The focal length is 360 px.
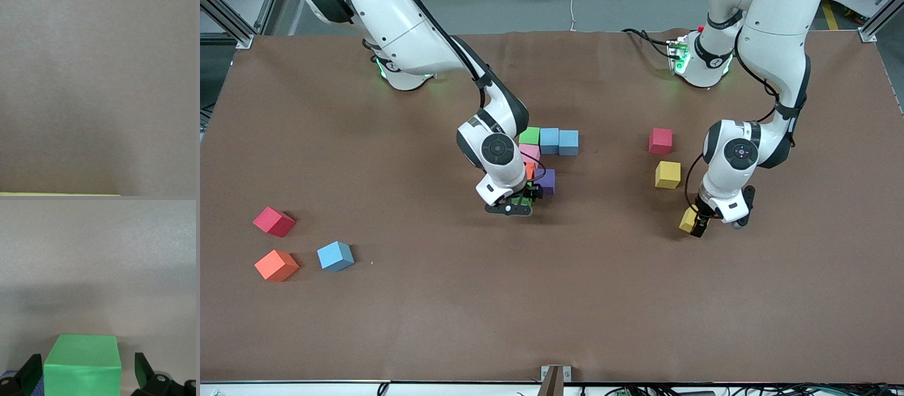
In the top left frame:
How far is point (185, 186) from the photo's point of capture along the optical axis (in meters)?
0.18

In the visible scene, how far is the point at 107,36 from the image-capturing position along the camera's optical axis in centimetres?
17.9

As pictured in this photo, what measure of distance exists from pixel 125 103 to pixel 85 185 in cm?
4.4

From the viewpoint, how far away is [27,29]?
17.3 cm

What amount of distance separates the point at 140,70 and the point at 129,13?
28 millimetres

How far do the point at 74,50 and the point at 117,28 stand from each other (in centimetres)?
2.4

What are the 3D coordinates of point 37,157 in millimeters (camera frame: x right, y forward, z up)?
(-29, 170, -29)

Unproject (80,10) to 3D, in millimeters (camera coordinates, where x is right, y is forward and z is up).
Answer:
(-9, 178, 42)

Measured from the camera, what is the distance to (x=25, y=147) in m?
0.17

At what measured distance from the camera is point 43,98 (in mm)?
172

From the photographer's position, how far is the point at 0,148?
168 millimetres

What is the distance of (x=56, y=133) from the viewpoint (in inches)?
6.79

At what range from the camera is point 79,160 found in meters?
0.17

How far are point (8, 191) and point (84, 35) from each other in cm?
8.4

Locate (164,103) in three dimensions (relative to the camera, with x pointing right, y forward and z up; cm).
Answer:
(3.3, 18.2, -0.3)

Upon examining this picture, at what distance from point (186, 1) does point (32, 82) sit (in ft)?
0.28

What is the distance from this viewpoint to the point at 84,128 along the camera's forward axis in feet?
0.57

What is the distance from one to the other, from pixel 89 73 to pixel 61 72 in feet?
0.04
